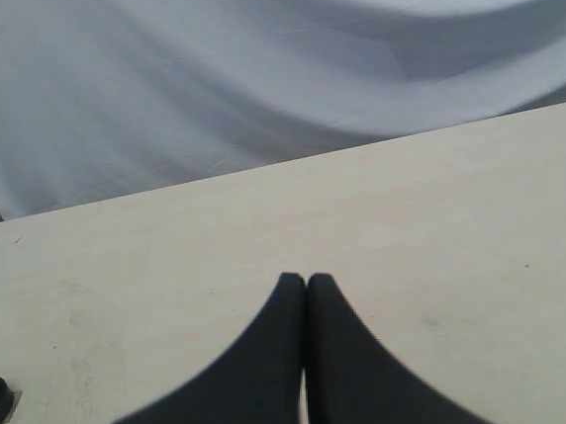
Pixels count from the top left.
How far would I have to move to get from the point at (58, 118) to the point at (311, 125) in a straight line? Measure in centimetres. Roughly is fine. Answer in a sentence. My estimate is 47 centimeters.
how far away is the point at (311, 125) from the camera in this shot
Measure in centimetres. Roughly is fine. Tell me briefly. Estimated at 96 centimeters.
Is the point at (551, 249) more remote from the camera than the point at (75, 285)? nope
Compare the depth of the point at (445, 117) and the point at (456, 236). Which is farther? Tell me briefly. the point at (445, 117)
i need the depth for the point at (58, 118)
Measure in centimetres. Roughly is fine. Answer in a sentence. That's 91 centimeters.
How far is the point at (557, 422) from the point at (445, 117)? Measure in centimetres. Roughly is fine. Tell me briefly. Somewhere around 80 centimeters.
